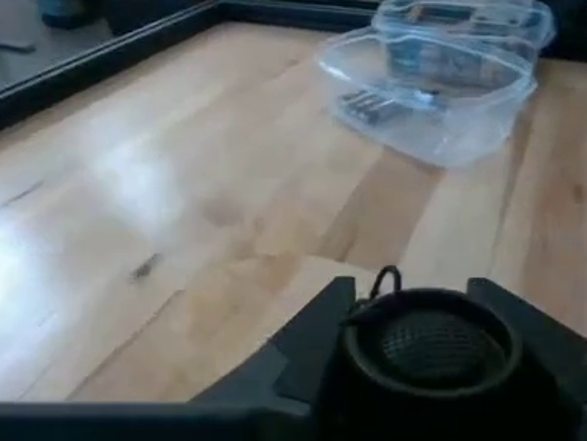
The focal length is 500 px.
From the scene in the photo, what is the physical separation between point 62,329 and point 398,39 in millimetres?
314

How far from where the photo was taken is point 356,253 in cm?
25.2

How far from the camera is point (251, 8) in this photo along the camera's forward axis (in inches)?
22.50

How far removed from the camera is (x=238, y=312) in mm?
228

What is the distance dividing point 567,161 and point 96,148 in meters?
0.317

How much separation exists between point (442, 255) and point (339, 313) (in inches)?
6.76

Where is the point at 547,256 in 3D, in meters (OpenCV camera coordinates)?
(0.127, 0.018, 0.235)

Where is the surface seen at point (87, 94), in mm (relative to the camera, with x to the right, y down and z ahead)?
(-170, -105, 441)

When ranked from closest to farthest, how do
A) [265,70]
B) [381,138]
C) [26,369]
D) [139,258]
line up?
1. [26,369]
2. [139,258]
3. [381,138]
4. [265,70]

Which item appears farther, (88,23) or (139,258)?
(88,23)

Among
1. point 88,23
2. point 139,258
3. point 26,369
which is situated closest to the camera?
point 26,369

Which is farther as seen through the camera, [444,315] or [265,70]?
[265,70]

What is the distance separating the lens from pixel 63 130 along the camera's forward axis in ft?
1.277

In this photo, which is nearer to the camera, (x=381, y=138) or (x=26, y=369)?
(x=26, y=369)

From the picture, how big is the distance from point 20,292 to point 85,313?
0.128 ft

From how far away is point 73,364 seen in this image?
0.215 m

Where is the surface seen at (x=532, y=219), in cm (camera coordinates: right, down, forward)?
(13.1, 0.0, 25.9)

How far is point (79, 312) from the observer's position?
0.239 metres

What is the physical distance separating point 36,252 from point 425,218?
205 millimetres

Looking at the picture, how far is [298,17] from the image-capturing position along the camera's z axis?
0.552 metres

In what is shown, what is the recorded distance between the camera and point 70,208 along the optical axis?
12.03 inches

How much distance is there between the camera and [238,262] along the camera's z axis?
0.255 metres

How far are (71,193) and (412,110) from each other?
0.722ft
